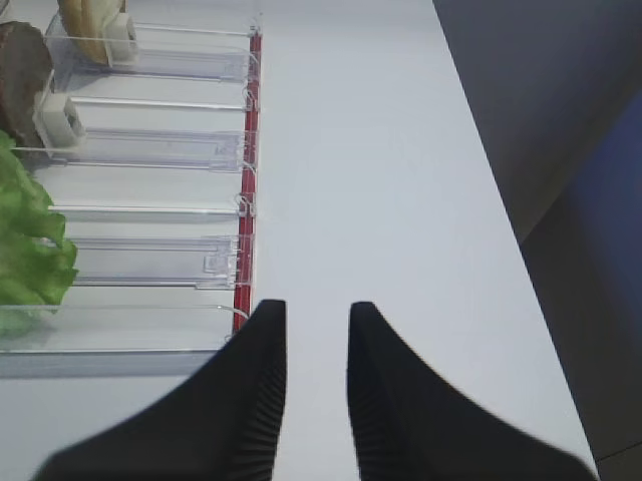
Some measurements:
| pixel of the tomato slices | no tomato slices in view |
| the red strip at <248, 191> to the spot at pixel <354, 20> straight line (centimeters) | 27.1 |
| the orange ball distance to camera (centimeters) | not in frame |
| the spot at pixel <31, 423> depth value (centimeters) | 26.1 |
| dark patty position in the image | <18, 65> |
| straight-line distance the spot at pixel <53, 371> to the spot at pixel <387, 386> (centimeters) | 26.4 |
